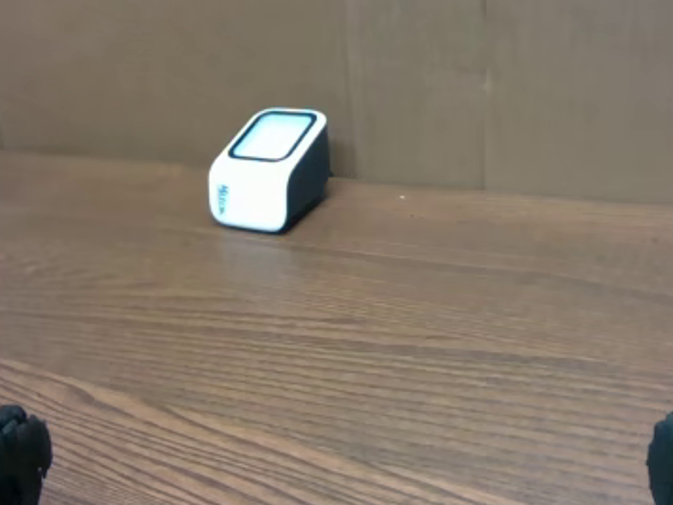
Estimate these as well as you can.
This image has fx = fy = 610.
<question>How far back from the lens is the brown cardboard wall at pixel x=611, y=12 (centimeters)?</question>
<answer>51.2</answer>
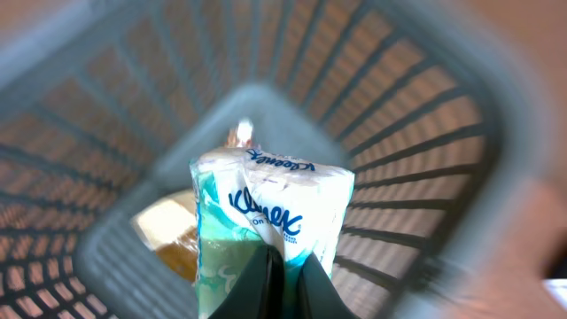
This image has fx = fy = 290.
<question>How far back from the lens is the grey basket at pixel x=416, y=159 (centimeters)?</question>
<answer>28.3</answer>
